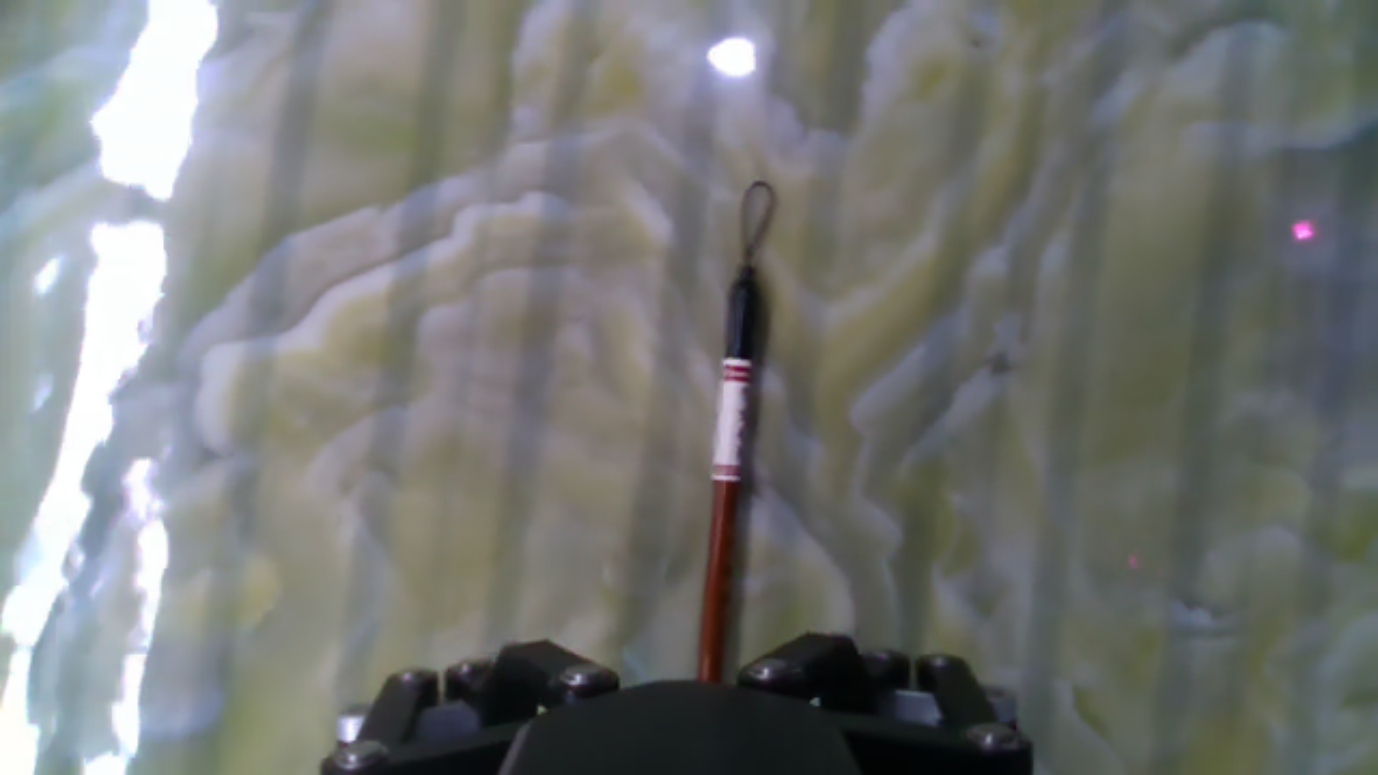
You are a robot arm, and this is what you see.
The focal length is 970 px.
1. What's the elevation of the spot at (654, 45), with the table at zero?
Roughly 0 mm
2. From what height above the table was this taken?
Roughly 289 mm
